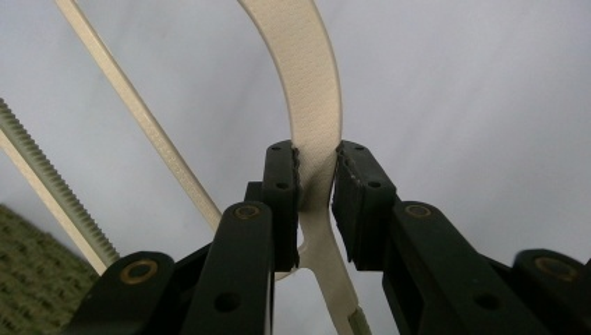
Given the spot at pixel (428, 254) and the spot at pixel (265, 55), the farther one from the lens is the spot at pixel (265, 55).
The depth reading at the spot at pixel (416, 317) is 0.065 m.
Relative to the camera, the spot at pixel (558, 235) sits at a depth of 0.215 m.
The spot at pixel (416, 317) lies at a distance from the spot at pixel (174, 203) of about 0.216 m.
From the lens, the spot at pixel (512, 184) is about 0.214 m away.
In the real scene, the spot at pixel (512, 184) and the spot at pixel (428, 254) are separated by 0.202 m, point to point.
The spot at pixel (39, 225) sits 0.257 m from the camera.
